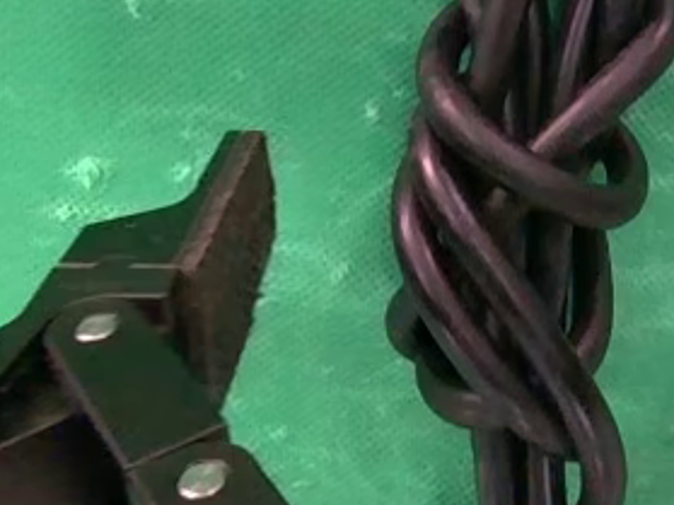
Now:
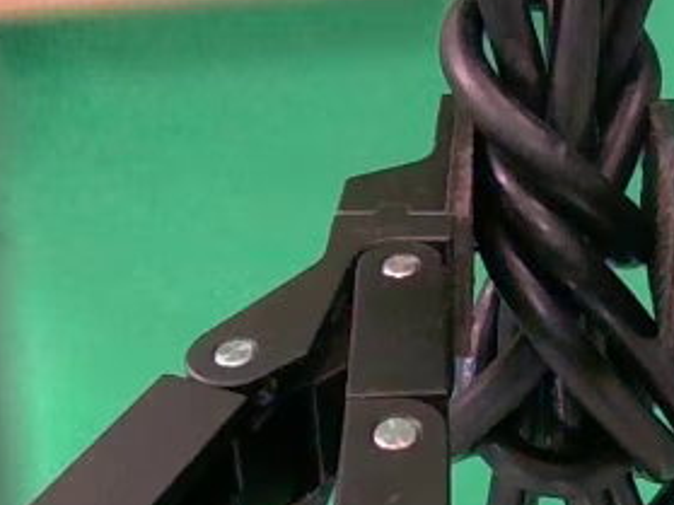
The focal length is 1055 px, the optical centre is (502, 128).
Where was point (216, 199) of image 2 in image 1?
out of view
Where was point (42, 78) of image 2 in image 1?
out of view
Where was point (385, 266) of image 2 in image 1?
on the gripper
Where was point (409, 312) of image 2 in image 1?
on the gripper
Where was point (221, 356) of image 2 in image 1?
on the gripper
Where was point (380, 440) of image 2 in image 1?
on the gripper
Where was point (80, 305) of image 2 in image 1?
out of view
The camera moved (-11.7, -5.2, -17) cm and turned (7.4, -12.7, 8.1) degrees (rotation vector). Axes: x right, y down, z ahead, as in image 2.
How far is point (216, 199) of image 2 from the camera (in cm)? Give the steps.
In image 1: out of view, so can't triangulate
Depth by eye ≈ 38.9 cm
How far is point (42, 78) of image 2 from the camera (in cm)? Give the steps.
In image 1: out of view, so can't triangulate
Depth by eye ≈ 39.7 cm
